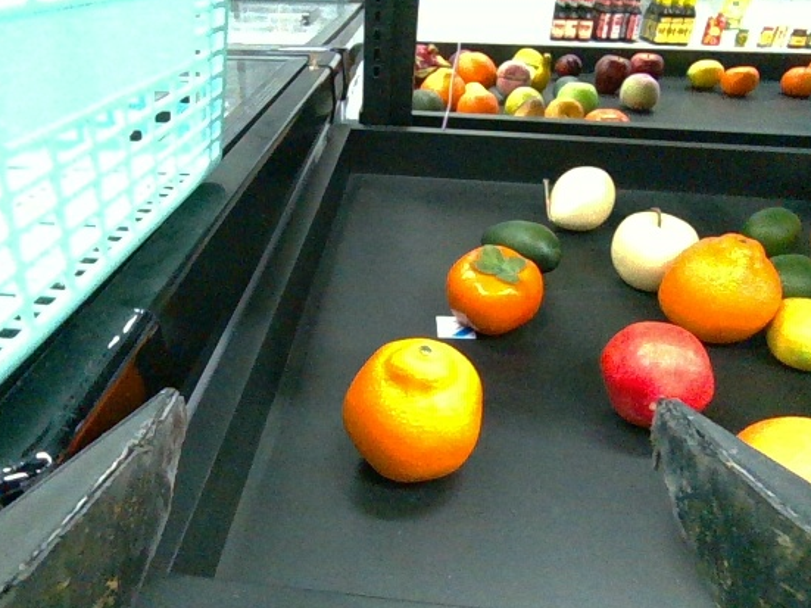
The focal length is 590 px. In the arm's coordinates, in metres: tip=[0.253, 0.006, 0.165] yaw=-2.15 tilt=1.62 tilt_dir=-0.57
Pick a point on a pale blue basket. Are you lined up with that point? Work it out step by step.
Pale blue basket: pixel (43, 152)
Where the gripper would land if lowered vertically: below the image
Offset right in the image ≈ -0.140 m
Offset up in the image ≈ 0.154 m
Image right, in the arm's axes = (cos(yaw), sin(yaw)) = (cos(-2.15), sin(-2.15)) = (-0.547, -0.837)
Image up, in the arm's axes = (-sin(yaw), cos(yaw)) = (0.837, -0.547)
Move = offset right × image right + offset up × image up = -0.140 × (-0.547, -0.837) + 0.154 × (0.837, -0.547) = (0.205, 0.033) m
New position = tip + move = (0.253, 0.006) + (0.205, 0.033) = (0.458, 0.039) m
Length of the move = √(0.205² + 0.033²) = 0.208 m
Lined up (within 0.02 m)? 0.208 ≥ 0.02, so no
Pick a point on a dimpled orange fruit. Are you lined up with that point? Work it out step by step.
Dimpled orange fruit: pixel (412, 409)
Where the gripper would land if lowered vertically: below the image
Offset right in the image ≈ 0.026 m
Offset up in the image ≈ 0.225 m
Image right, in the arm's axes = (cos(yaw), sin(yaw)) = (cos(-2.15), sin(-2.15)) = (-0.547, -0.837)
Image up, in the arm's axes = (-sin(yaw), cos(yaw)) = (0.837, -0.547)
Move = offset right × image right + offset up × image up = 0.026 × (-0.547, -0.837) + 0.225 × (0.837, -0.547) = (0.174, -0.145) m
New position = tip + move = (0.253, 0.006) + (0.174, -0.145) = (0.427, -0.139) m
Length of the move = √(0.174² + (-0.145)²) = 0.226 m
Lined up (within 0.02 m)? 0.226 ≥ 0.02, so no
